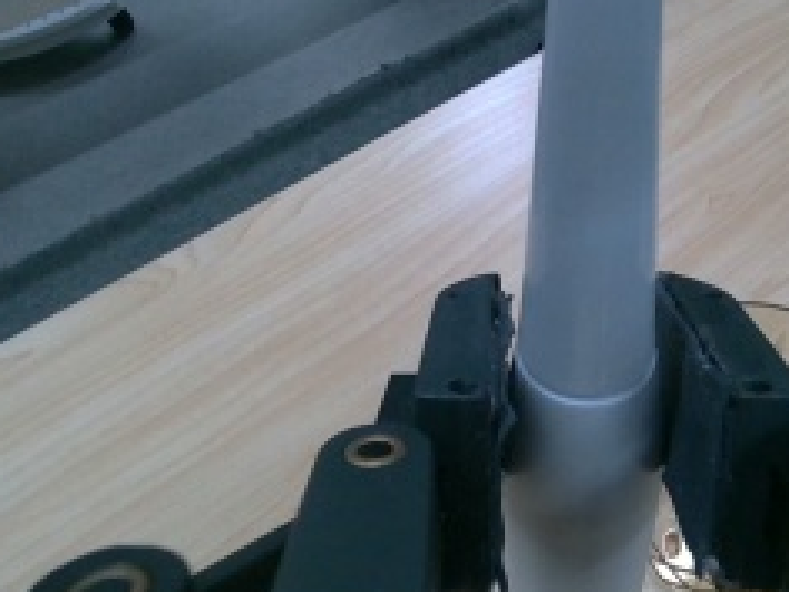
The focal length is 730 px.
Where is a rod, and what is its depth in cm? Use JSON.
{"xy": [580, 486], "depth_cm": 9.3}
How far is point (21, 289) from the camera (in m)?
1.24
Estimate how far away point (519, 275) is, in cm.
39.0
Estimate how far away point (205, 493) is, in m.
0.33
